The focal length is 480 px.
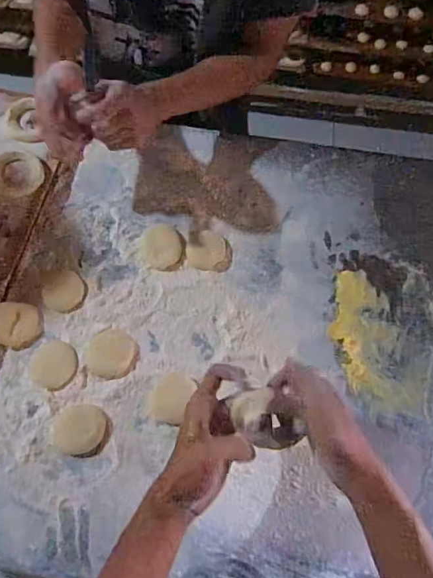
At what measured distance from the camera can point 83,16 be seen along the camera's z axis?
0.664 metres

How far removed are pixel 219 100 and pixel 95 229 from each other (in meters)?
0.309

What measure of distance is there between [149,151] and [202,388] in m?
0.415

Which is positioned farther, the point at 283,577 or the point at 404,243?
the point at 404,243

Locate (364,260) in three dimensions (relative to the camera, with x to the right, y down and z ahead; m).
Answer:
(0.207, -0.045, 0.677)

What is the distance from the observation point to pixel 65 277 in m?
0.642

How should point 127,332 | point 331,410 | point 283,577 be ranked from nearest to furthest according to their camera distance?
point 331,410 → point 283,577 → point 127,332

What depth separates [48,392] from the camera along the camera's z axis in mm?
584

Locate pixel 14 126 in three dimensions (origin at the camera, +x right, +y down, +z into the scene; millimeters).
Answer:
(-320, -260, 717)

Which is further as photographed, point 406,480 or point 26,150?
point 26,150

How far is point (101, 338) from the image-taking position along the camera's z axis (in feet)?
2.001

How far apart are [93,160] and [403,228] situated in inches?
18.98

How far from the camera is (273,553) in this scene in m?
0.534

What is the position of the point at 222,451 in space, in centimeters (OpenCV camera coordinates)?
(0.4, 14.3, 44.7)

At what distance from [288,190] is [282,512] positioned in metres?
0.428

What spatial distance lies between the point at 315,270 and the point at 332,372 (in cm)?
14.2

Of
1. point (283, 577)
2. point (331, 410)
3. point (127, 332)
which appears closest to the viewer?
point (331, 410)

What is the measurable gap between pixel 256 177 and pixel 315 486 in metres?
0.427

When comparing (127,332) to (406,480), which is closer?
(406,480)

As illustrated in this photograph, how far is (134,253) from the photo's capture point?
664 mm

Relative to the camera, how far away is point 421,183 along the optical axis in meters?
0.755

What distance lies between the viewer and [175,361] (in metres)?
0.607

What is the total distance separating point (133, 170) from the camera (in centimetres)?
72.1
